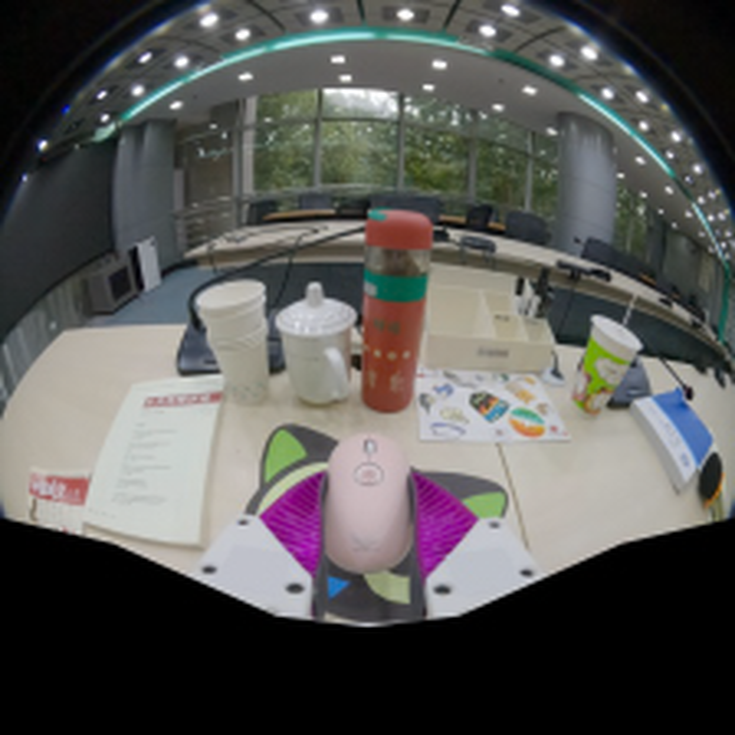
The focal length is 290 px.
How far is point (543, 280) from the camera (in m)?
0.39
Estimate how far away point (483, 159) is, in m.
3.68
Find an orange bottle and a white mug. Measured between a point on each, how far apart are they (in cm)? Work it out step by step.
Orange bottle: pixel (395, 310), depth ~ 26.9 cm
White mug: pixel (316, 346), depth ~ 28.5 cm
Difference across the image ~ 8.4 cm
Depth difference = 28.5 - 26.9 = 1.6 cm
Total distance = sqrt(difference across the image**2 + depth difference**2) = sqrt(8.4**2 + 1.6**2) = 8.6 cm
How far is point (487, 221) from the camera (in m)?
2.31
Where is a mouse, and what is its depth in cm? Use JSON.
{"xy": [369, 510], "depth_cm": 12.8}
